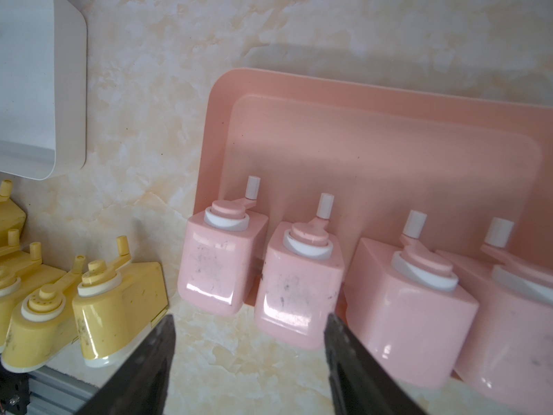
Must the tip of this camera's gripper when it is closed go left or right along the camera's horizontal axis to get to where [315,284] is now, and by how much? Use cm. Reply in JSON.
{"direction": "right", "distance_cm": 3.5}

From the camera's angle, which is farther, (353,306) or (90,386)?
(90,386)

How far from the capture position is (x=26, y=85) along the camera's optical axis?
248 mm

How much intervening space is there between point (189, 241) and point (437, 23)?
25.1 centimetres

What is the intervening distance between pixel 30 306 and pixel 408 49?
0.411m

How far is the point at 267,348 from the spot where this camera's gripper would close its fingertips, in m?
0.193

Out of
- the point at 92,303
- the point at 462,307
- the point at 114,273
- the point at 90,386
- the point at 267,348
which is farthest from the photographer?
the point at 90,386

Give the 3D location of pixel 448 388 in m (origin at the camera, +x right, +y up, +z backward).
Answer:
(0.157, -0.157, -0.243)

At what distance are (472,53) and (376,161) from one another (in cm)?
10.0

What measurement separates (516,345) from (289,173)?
17.5cm

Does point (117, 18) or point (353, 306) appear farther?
point (117, 18)

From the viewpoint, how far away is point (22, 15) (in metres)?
0.235

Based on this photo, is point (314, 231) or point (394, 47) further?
point (394, 47)

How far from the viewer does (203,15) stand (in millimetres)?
214

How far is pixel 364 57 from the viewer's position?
205mm

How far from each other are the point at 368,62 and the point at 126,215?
0.962ft

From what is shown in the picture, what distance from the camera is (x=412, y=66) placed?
0.202 m

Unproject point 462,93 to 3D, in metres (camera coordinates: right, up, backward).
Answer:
(0.147, 0.085, -0.201)

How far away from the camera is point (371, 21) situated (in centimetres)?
20.0

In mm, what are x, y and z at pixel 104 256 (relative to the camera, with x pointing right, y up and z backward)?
(-220, -58, -274)

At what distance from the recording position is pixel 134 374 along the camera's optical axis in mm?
62

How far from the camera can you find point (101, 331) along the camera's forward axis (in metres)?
0.190

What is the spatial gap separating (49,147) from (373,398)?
1.267ft

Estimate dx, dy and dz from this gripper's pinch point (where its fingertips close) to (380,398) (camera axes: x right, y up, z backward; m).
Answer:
(0.039, -0.002, 0.027)

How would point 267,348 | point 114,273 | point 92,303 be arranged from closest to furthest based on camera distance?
point 92,303 < point 114,273 < point 267,348

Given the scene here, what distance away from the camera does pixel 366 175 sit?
0.217m

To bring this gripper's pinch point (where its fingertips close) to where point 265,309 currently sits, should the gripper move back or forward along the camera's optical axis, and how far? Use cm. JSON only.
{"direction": "forward", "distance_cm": 7.0}
